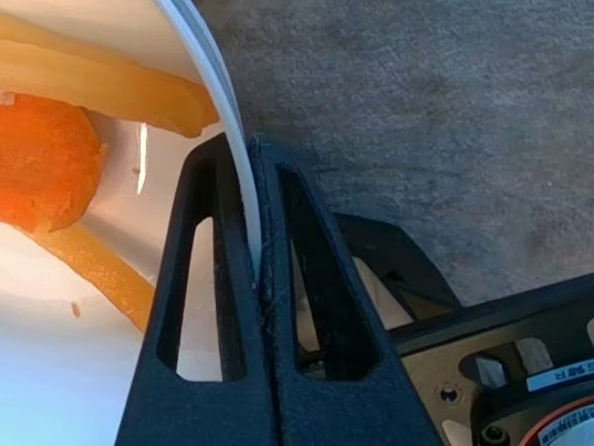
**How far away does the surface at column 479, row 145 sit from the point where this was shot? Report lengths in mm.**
About 792 mm

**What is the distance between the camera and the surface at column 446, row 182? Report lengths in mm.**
About 814 mm

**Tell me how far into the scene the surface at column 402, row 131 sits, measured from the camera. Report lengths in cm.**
About 79.4 cm

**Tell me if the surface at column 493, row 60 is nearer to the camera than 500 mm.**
No

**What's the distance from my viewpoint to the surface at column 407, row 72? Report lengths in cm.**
About 76.6 cm

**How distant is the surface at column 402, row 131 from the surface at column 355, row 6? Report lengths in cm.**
About 14.4 cm

